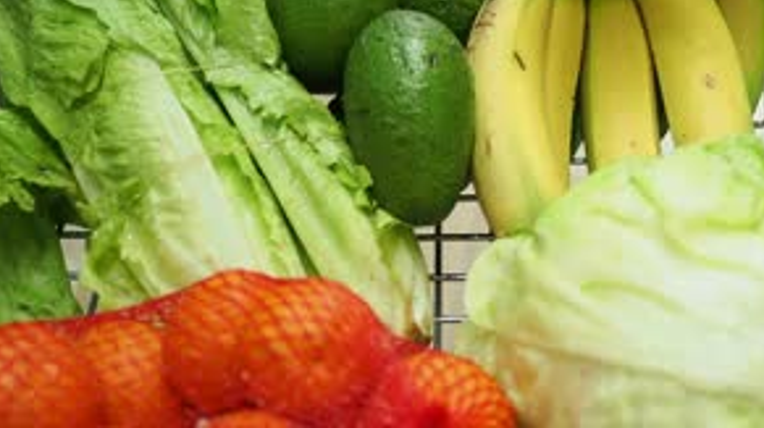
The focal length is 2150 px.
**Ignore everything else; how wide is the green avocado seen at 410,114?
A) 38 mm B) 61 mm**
B

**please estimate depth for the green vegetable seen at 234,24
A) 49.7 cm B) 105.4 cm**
B

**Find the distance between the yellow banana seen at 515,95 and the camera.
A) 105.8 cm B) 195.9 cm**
A

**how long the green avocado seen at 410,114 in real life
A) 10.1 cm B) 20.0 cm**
A

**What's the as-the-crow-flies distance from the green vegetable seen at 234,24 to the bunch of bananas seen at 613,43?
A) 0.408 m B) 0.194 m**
B

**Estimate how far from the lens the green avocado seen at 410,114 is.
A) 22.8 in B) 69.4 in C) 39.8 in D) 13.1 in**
C

